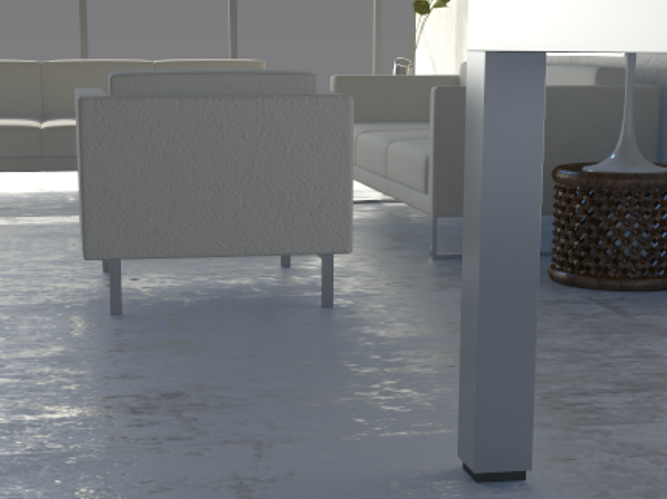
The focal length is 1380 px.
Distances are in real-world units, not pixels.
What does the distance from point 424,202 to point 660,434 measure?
2282 millimetres

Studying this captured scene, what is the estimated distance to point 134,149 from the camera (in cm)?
371

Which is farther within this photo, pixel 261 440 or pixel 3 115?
pixel 3 115

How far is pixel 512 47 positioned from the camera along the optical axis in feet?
6.79

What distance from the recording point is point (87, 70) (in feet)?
22.9

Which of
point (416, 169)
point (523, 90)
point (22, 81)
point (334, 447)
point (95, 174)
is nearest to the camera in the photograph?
point (523, 90)

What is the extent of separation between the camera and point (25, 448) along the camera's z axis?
2.50 m

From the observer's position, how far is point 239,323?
12.0 ft

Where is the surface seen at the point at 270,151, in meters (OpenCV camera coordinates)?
(-0.17, -0.27, 3.78)

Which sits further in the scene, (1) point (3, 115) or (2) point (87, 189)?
(1) point (3, 115)

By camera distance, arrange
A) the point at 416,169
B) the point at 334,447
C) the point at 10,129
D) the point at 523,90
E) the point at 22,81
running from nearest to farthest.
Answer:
the point at 523,90 → the point at 334,447 → the point at 416,169 → the point at 10,129 → the point at 22,81

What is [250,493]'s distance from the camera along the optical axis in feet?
7.39

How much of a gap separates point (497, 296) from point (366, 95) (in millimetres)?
4246

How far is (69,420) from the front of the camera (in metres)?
2.69

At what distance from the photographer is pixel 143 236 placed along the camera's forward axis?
3.74 m

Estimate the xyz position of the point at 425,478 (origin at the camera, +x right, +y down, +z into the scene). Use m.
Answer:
(0.16, 0.39, 2.34)

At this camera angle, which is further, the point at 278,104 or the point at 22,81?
the point at 22,81

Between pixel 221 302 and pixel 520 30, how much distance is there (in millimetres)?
2072

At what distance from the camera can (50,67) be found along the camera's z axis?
22.8 ft

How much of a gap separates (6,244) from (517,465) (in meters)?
3.24

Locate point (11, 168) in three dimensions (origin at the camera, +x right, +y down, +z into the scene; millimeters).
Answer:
(-1494, -376, 6391)

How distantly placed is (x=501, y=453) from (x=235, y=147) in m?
1.67

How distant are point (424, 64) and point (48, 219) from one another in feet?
9.58
